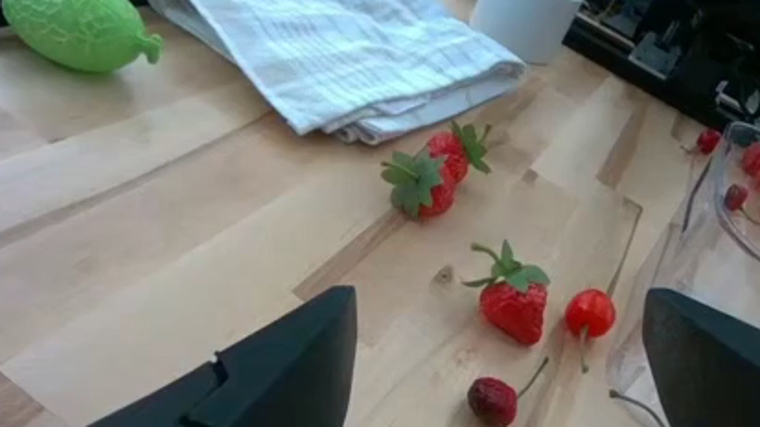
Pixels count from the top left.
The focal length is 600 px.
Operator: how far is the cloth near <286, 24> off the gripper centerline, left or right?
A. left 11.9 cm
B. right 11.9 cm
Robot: A
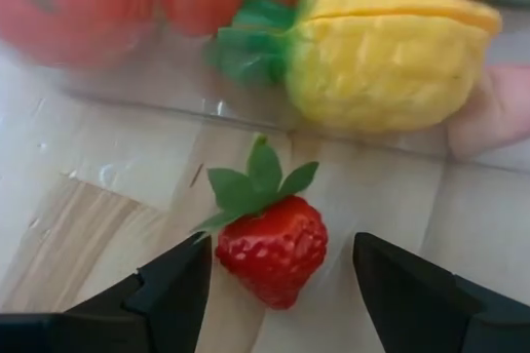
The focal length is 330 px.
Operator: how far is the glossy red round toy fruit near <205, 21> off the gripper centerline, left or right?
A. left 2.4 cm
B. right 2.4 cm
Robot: A
